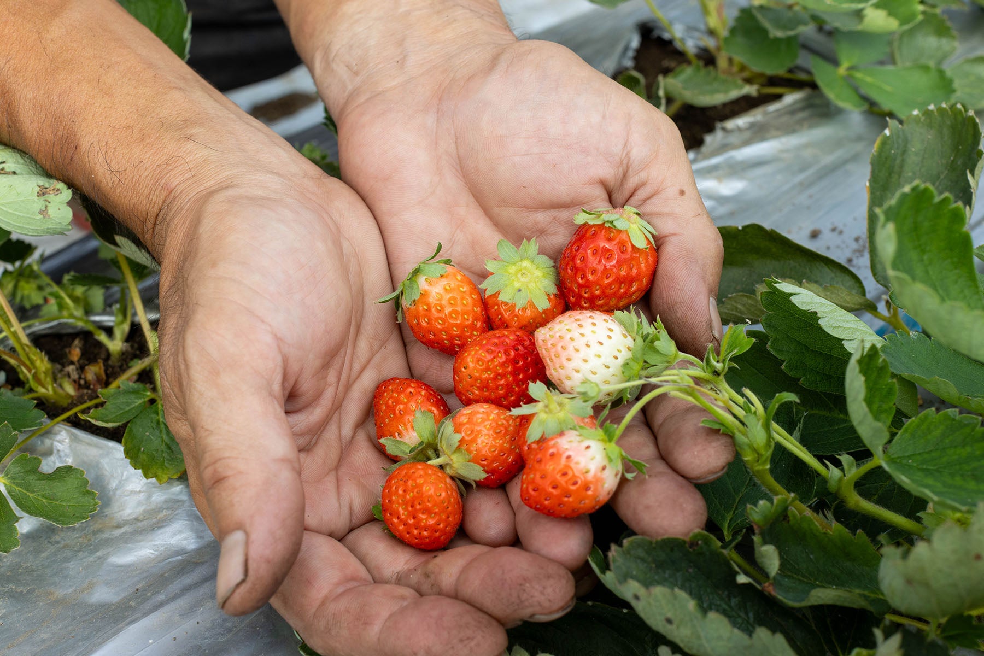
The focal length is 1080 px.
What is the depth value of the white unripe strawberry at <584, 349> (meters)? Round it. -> 0.30m
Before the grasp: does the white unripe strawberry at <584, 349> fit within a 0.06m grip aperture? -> Yes
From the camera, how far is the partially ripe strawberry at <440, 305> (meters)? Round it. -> 0.34m
